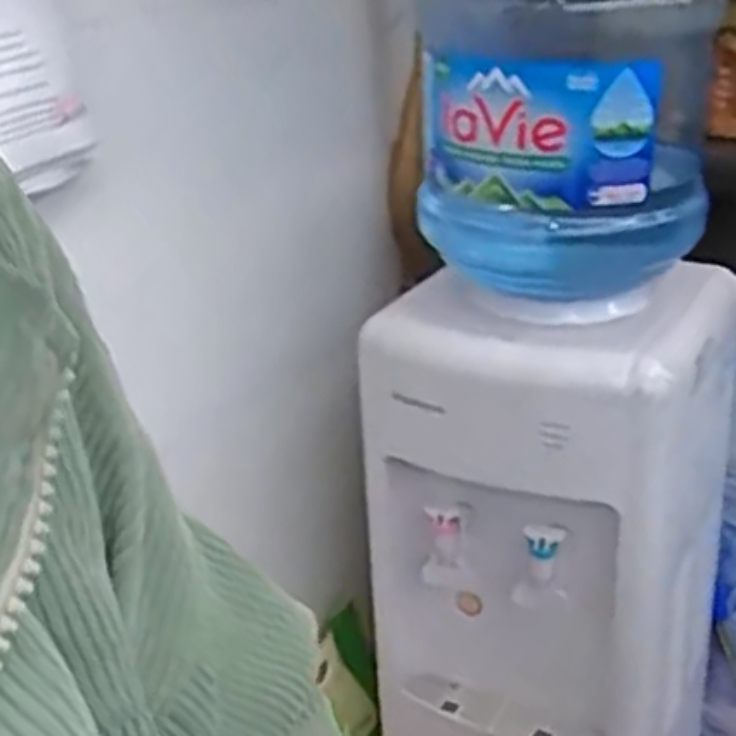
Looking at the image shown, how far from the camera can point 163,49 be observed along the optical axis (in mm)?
1549

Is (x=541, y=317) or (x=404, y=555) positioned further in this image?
(x=404, y=555)

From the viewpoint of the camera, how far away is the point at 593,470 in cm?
89.6

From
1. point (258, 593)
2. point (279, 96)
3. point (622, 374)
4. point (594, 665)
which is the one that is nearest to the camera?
point (258, 593)

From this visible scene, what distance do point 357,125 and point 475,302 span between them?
52.5 centimetres

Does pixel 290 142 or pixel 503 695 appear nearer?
pixel 503 695

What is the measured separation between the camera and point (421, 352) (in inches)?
38.51

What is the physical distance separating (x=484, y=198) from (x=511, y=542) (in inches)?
12.33

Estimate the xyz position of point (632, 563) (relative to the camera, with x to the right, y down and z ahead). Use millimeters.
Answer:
(241, 178, 948)

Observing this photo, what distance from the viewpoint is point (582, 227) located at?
36.58 inches

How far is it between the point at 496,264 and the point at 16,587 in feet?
2.656

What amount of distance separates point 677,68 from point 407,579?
0.592 metres

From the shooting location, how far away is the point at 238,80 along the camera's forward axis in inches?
59.68

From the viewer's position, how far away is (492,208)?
3.092 feet

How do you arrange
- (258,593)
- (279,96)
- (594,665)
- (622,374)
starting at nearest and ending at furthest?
(258,593)
(622,374)
(594,665)
(279,96)

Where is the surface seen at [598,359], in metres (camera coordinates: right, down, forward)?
(0.200, -0.007, 0.912)

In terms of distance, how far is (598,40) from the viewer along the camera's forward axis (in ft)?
3.618

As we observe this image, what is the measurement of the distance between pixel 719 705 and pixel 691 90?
74.7 centimetres

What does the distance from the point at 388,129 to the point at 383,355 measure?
49.8 cm

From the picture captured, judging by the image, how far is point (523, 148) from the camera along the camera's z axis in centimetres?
90.1

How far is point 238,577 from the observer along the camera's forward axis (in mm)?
323

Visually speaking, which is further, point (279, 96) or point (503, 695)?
point (279, 96)

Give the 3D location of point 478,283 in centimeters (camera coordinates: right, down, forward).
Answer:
(10.4, -7.9, 98.7)
